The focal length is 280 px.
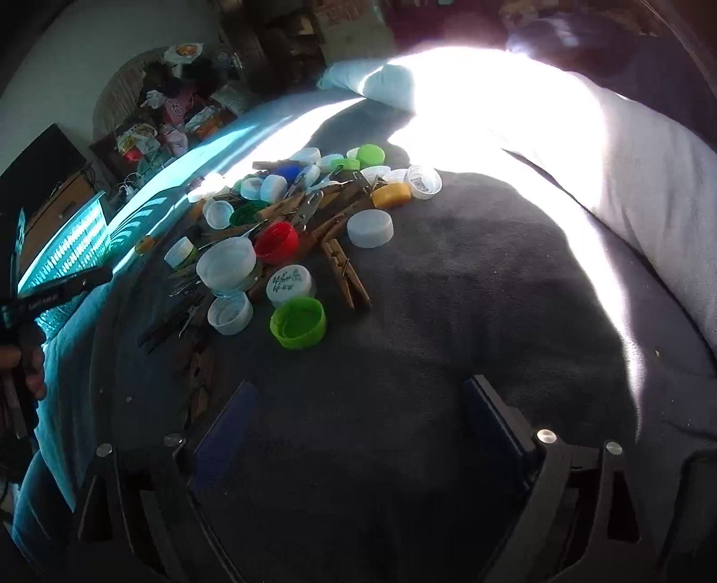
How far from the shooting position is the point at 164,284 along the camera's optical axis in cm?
21.6

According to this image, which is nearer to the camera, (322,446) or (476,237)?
(322,446)

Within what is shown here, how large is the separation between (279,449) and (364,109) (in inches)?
22.50

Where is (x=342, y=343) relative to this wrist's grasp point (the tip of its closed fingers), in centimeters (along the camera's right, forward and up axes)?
(-0.9, 0.8, 1.7)

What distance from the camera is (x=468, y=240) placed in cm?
16.4

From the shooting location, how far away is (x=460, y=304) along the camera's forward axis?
0.134 m

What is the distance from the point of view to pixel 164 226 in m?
0.318

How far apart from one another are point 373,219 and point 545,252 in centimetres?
11.7

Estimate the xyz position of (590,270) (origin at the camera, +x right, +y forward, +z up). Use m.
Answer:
(0.142, 0.122, 0.021)

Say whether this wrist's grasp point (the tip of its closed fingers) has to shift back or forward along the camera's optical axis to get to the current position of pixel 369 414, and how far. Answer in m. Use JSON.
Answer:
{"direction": "back", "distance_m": 0.019}

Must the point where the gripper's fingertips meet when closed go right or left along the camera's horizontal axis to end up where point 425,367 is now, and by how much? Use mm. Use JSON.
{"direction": "right", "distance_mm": 29}

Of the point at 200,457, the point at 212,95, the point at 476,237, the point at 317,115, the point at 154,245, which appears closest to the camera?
the point at 200,457

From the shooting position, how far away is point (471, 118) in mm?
257

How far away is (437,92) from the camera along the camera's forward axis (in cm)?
28.5

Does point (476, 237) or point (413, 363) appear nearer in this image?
point (413, 363)

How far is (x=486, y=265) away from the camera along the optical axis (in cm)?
14.6

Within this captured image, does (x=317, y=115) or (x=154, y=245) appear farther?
(x=317, y=115)

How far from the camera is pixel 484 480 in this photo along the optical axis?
0.079 metres

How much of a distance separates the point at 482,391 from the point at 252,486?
105 millimetres

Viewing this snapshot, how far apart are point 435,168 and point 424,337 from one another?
0.189 m

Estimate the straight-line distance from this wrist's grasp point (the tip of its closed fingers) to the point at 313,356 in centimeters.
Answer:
2.6

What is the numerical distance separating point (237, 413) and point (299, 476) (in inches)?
1.47

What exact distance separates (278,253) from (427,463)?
14.1cm

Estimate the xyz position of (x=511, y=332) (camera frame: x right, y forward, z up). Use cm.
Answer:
(7.3, 11.6, -1.3)

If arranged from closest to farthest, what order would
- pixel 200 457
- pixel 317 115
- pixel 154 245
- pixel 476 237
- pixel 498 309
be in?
pixel 200 457
pixel 498 309
pixel 476 237
pixel 154 245
pixel 317 115

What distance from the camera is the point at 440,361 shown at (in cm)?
11.8

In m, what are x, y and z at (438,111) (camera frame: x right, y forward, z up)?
(0.116, 0.307, 0.271)
